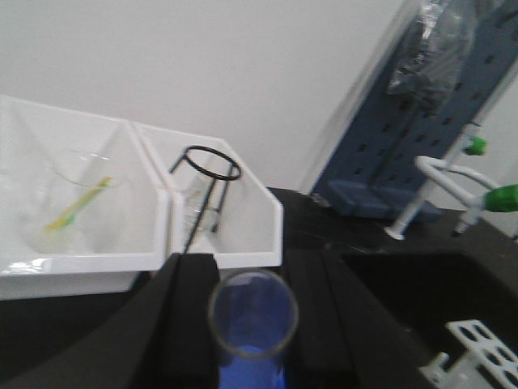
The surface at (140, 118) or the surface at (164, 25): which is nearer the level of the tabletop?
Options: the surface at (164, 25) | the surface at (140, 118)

the surface at (140, 118)

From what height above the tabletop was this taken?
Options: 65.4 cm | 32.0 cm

32.0 cm

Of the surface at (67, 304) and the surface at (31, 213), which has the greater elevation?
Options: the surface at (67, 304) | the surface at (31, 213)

the surface at (31, 213)

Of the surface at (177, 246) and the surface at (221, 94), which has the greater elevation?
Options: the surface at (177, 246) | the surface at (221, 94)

the surface at (221, 94)

